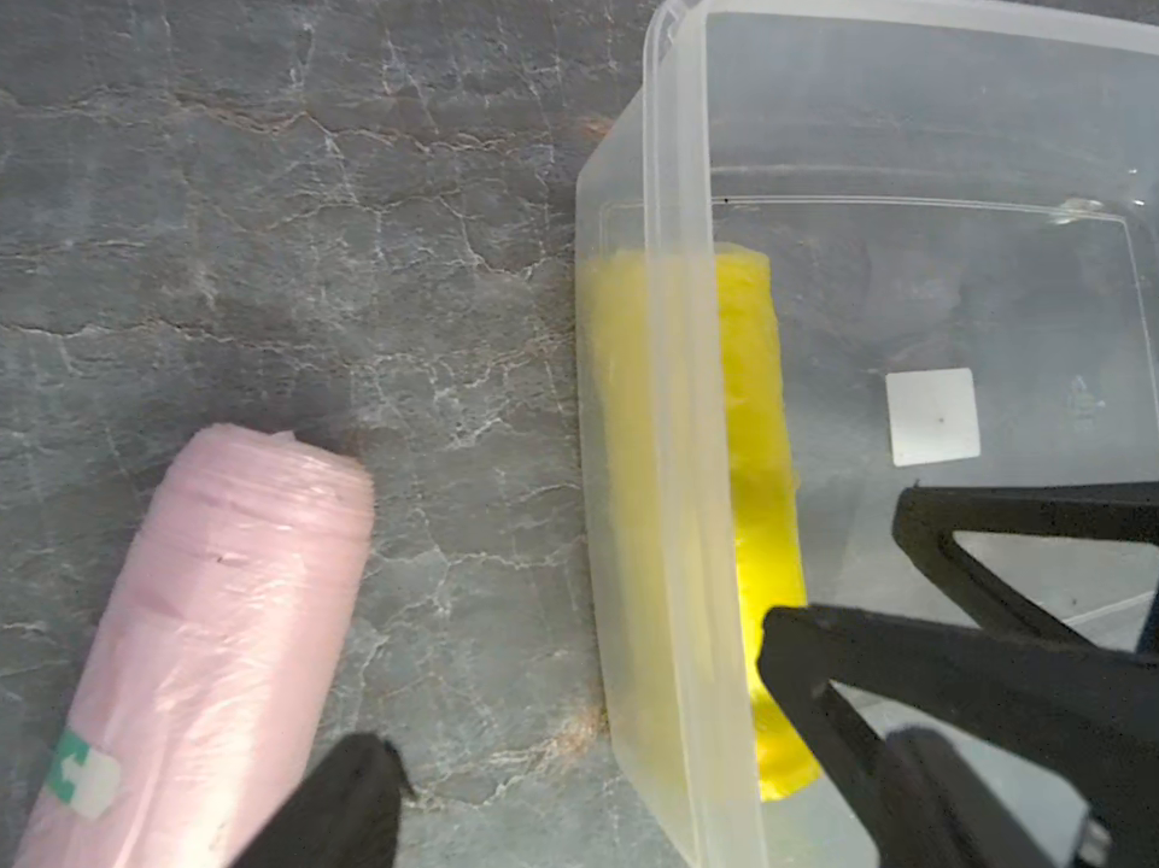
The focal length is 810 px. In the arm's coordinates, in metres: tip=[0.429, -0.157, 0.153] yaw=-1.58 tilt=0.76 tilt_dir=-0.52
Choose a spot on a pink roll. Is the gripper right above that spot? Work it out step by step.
Pink roll: at (197, 705)
Spot straight below the gripper: (407, 604)
Offset right in the picture ≈ -0.048 m
Offset up in the picture ≈ -0.008 m
Picture right, in the arm's axes = (cos(yaw), sin(yaw)) = (cos(-1.58), sin(-1.58)) = (-0.009, -1.000)
Picture up, in the arm's axes = (-sin(yaw), cos(yaw)) = (1.000, -0.009)
Move = offset right × picture right + offset up × picture up = -0.048 × (-0.009, -1.000) + (-0.008) × (1.000, -0.009) = (-0.008, 0.048) m
Target = tip + move = (0.429, -0.157) + (-0.008, 0.048) = (0.421, -0.109) m
Distance to move = √((-0.008)² + 0.048²) = 0.049 m
Lined up (within 0.02 m)? 0.049 ≥ 0.02, so no
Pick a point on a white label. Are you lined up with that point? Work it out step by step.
White label: at (934, 417)
Spot straight below the gripper: (407, 604)
Offset right in the picture ≈ 0.184 m
Offset up in the picture ≈ 0.050 m
Picture right, in the arm's axes = (cos(yaw), sin(yaw)) = (cos(-1.58), sin(-1.58)) = (-0.009, -1.000)
Picture up, in the arm's axes = (-sin(yaw), cos(yaw)) = (1.000, -0.009)
Move = offset right × picture right + offset up × picture up = 0.184 × (-0.009, -1.000) + 0.050 × (1.000, -0.009) = (0.048, -0.184) m
Target = tip + move = (0.429, -0.157) + (0.048, -0.184) = (0.477, -0.341) m
Distance to move = √(0.048² + (-0.184)²) = 0.190 m
Lined up (within 0.02 m)? 0.190 ≥ 0.02, so no
